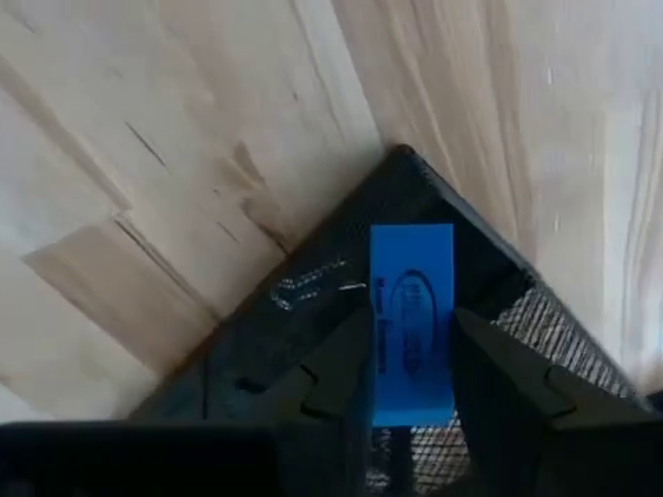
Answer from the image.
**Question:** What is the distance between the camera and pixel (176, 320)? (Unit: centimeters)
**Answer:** 19.3 cm

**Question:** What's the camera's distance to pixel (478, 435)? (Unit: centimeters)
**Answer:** 8.1 cm

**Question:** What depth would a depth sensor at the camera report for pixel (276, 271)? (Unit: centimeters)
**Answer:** 18.8 cm

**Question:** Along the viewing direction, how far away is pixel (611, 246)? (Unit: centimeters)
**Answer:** 21.8 cm

